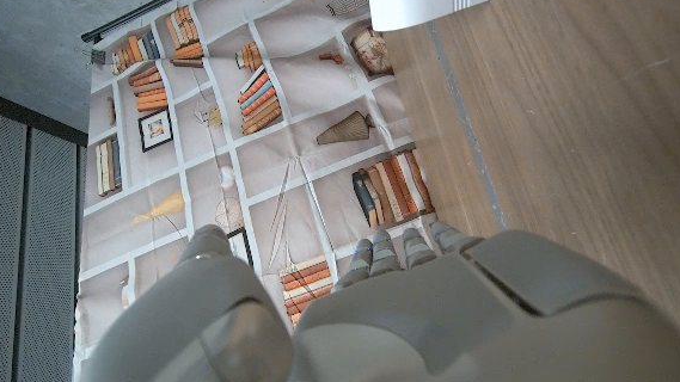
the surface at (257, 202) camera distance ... 60 cm
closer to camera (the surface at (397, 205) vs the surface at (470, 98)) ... The surface at (470, 98)
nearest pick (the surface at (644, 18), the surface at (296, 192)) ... The surface at (644, 18)
